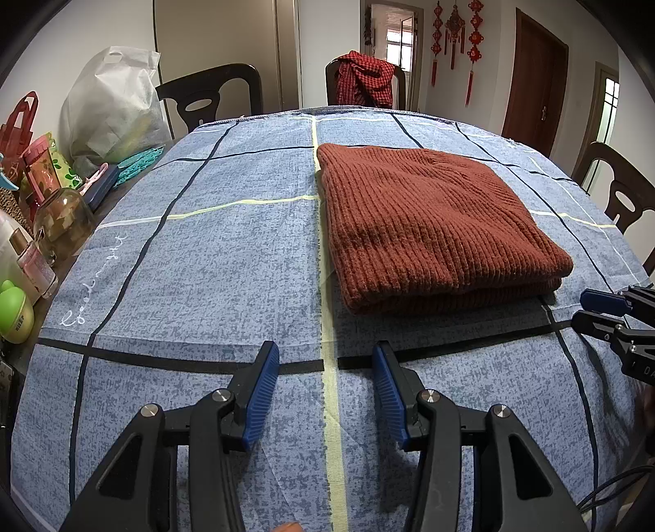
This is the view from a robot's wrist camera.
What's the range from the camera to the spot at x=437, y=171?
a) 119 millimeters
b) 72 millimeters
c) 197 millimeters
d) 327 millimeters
c) 197 millimeters
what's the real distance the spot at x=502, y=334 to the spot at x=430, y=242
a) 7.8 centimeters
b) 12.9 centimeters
a) 7.8 centimeters
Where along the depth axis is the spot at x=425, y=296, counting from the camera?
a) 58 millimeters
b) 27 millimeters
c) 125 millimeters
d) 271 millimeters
c) 125 millimeters
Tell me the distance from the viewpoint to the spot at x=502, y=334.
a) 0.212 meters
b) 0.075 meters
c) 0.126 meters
c) 0.126 meters
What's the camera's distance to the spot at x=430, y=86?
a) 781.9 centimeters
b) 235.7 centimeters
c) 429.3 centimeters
b) 235.7 centimeters
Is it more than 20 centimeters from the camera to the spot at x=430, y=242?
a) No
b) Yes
a) No
